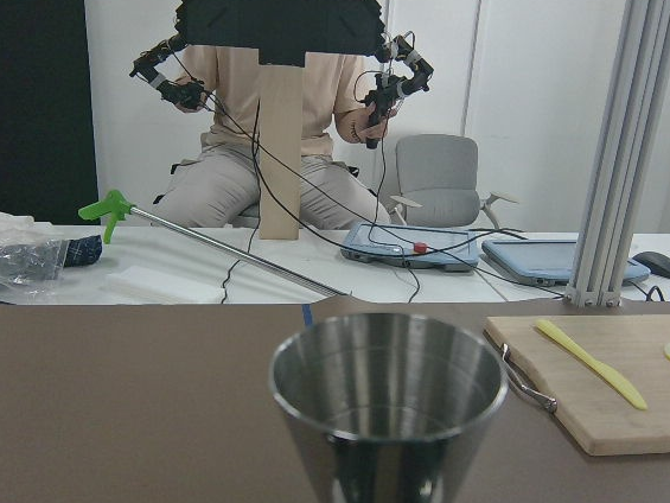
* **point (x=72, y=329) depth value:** 62 cm
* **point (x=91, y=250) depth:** 108 cm
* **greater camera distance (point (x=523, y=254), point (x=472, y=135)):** Point (x=472, y=135)
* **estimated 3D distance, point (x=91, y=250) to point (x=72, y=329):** 50 cm
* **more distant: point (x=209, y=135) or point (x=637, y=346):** Point (x=209, y=135)
